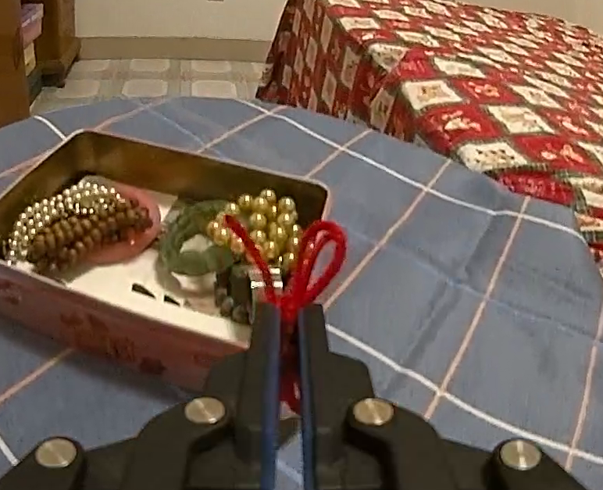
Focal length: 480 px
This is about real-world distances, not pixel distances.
the spot at pixel x=107, y=411 → the spot at pixel x=487, y=75 length:
74.2 cm.
dist the spot at pixel x=401, y=446 to the spot at pixel x=144, y=85:
206.3 cm.
sensor-to-spot at pixel x=490, y=341 distance:
29.2 cm.
depth reading for the spot at pixel x=144, y=85:
188.3 cm.
the spot at pixel x=490, y=341 distance from the spot at pixel x=563, y=17:
291.0 cm.
the spot at pixel x=107, y=411 or the spot at pixel x=401, y=446 nearer camera:
The spot at pixel x=401, y=446.
far object the spot at pixel x=487, y=75 vs the spot at pixel x=563, y=17:
The spot at pixel x=563, y=17.
